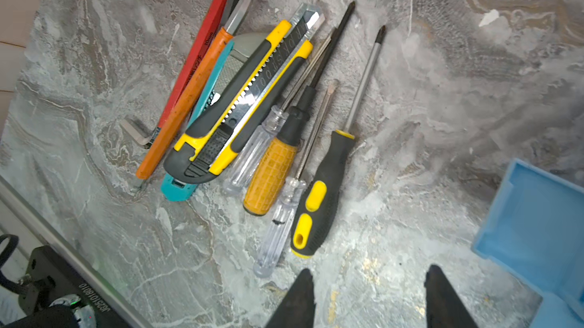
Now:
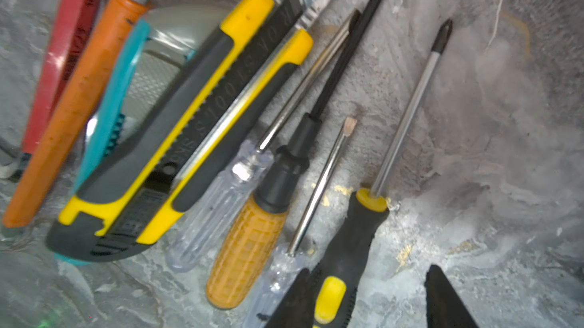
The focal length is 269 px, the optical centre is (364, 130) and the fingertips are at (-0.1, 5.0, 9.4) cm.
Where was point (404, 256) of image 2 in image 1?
[370, 180]
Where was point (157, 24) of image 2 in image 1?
[237, 42]
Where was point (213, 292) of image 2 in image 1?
[247, 199]
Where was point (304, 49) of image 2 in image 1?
[307, 49]
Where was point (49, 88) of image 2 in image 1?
[178, 88]
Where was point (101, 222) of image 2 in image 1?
[194, 151]
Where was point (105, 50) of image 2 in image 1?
[211, 58]
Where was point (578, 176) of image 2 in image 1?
[475, 109]
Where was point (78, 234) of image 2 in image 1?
[180, 160]
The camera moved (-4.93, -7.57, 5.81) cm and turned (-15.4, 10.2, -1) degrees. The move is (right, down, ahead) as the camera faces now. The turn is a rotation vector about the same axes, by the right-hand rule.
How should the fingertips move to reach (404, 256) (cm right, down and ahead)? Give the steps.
In image 1: (370, 180)
Lens distortion: small
With the camera's turn undone = (370, 180) rotated by (15.4, -10.2, 1) degrees = (321, 107)
Shift in y = 107 − 256 = -149 px
Pixels from centre = 107 − 130 = -23 px
Depth = (focal length × move down − pixels from centre × move ahead) / shift = (269 × (-7.57) − (-23) × 5.81) / (-149) = (-2036.33 − (-133.63)) / (-149) = -1902.7 / (-149) = 12.8 cm
Right of the camera ≈ 1.9 cm
Down from the camera ≈ 5.7 cm
From the fingertips = (right, down, depth) − fingertips = (1.9, 5.7, 12.8) − (-0.1, 5.0, 9.4) = (2.0, 0.7, 3.4) cm
Between the fingers? no
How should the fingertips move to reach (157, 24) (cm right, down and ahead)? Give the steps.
In image 1: (237, 42)
Lens distortion: small
With the camera's turn undone = (237, 42) rotated by (15.4, -10.2, 1) degrees = (149, -70)
Shift in y = -70 − 24 = -94 px
Pixels from centre = -70 − 130 = -200 px
Depth = (focal length × move down − pixels from centre × move ahead) / shift = (269 × (-7.57) − (-200) × 5.81) / (-94) = (-2036.33 − (-1162)) / (-94) = -874.33 / (-94) = 9.3 cm
Right of the camera ≈ -7.2 cm
Down from the camera ≈ -3.5 cm
From the fingertips = (right, down, depth) − fingertips = (-7.2, -3.5, 9.3) − (-0.1, 5.0, 9.4) = (-7.1, -8.5, -0.1) cm
Between the fingers? no
